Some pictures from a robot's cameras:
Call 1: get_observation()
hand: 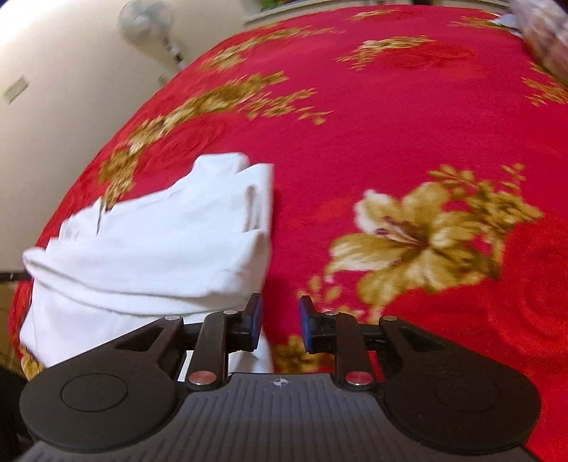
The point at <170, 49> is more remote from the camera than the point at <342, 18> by 29 in.
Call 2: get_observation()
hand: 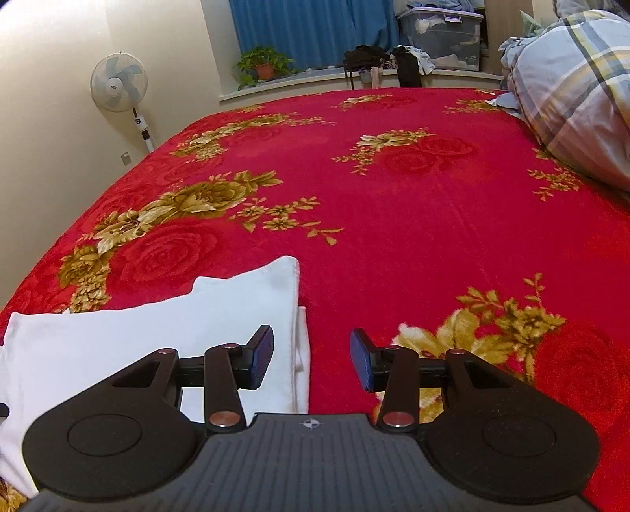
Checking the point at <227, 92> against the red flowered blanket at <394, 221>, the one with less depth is the red flowered blanket at <394, 221>.
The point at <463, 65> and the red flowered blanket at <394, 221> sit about 76 in from each other.
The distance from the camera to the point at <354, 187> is 19 in.
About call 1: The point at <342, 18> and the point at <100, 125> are 63 in apart.
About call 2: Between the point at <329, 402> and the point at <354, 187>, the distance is 14 in.
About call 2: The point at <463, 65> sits 58 in from the camera.
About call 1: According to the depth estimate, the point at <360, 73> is 16 in from the camera.
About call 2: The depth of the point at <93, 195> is 59 in.
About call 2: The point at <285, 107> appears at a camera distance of 45 in.
